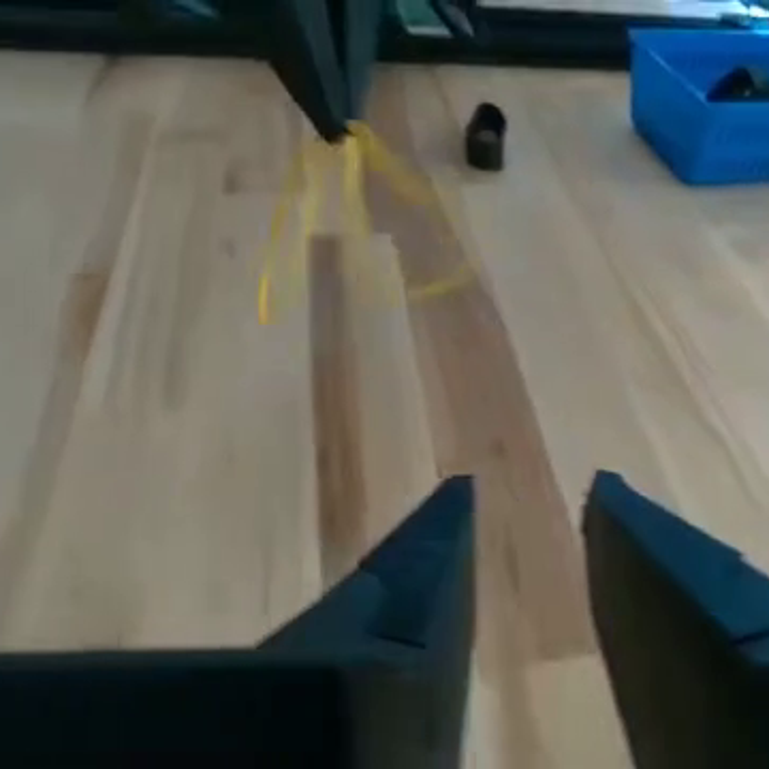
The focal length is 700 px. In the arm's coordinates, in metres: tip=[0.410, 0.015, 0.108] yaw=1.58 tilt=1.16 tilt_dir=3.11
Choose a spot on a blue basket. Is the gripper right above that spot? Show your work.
Blue basket: at (727, 142)
Going straight down, the gripper lands at: (469, 755)
Gap right in the picture ≈ 0.148 m
Gap up in the picture ≈ 0.328 m
Picture right, in the arm's axes = (cos(yaw), sin(yaw)) = (cos(1.58), sin(1.58)) = (-0.009, 1.000)
Picture up, in the arm's axes = (-sin(yaw), cos(yaw)) = (-1.000, -0.009)
Move = gap right · picture right + gap up · picture up = 0.148 · (-0.009, 1.000) + 0.328 · (-1.000, -0.009) = (-0.329, 0.145) m
Goal = tip + move = (0.410, 0.015) + (-0.329, 0.145) = (0.081, 0.160) m
Distance to move = √((-0.329)² + 0.145²) = 0.360 m
Lined up (within 0.02 m)? 0.360 ≥ 0.02, so no
